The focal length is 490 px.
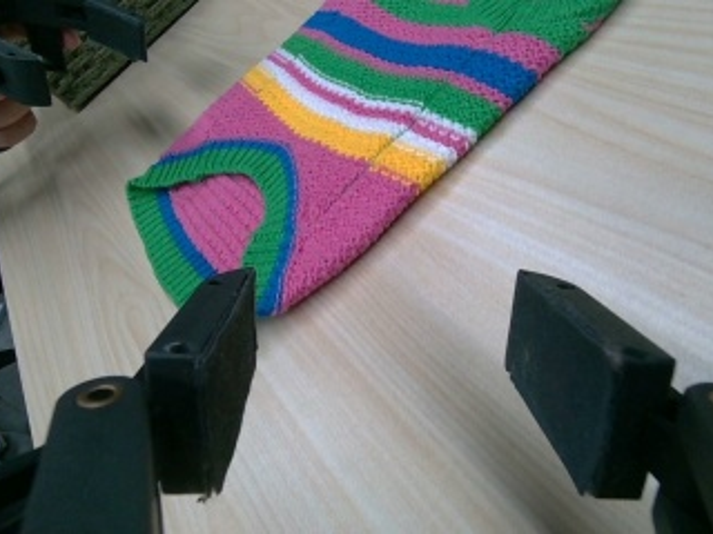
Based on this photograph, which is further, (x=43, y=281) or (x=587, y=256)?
(x=43, y=281)

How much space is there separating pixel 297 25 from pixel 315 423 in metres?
0.257

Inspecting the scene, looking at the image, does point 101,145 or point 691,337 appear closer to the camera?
point 691,337

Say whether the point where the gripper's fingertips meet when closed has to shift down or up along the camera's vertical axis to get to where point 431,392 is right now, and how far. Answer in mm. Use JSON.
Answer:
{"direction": "down", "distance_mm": 32}

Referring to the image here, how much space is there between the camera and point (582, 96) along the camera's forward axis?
182 mm

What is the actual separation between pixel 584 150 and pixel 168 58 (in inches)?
13.14

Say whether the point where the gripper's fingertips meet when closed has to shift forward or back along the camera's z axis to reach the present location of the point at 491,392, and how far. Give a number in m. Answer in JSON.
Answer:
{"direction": "forward", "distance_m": 0.029}

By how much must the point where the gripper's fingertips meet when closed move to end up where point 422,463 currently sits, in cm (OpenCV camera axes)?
(1.5, 5.0, 2.7)

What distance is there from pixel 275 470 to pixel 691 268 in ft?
0.453

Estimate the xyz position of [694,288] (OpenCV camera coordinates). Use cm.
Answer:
(9.0, 0.6, 13.3)

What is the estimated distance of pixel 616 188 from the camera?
0.517ft

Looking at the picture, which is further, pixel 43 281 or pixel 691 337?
pixel 43 281

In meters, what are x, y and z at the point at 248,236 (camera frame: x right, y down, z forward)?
(-0.049, -0.014, 0.217)

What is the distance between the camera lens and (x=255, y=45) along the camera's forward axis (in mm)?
322

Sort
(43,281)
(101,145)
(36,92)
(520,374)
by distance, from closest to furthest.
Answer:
(520,374)
(36,92)
(43,281)
(101,145)

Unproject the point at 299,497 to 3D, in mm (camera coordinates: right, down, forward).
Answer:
(-18, 72, 150)

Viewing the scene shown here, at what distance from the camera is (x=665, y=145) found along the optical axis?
0.518 feet

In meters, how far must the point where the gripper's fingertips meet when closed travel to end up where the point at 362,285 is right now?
0.069

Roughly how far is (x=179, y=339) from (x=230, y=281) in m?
0.023

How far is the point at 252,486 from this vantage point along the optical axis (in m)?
0.159

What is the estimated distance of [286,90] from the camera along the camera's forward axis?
0.261 metres

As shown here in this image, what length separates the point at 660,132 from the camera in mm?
161

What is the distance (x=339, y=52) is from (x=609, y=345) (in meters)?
0.227

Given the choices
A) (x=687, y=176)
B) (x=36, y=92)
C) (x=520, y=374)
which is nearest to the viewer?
(x=520, y=374)

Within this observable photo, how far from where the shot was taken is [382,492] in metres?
0.140

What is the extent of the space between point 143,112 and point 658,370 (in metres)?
0.364

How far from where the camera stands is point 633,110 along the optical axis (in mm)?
169
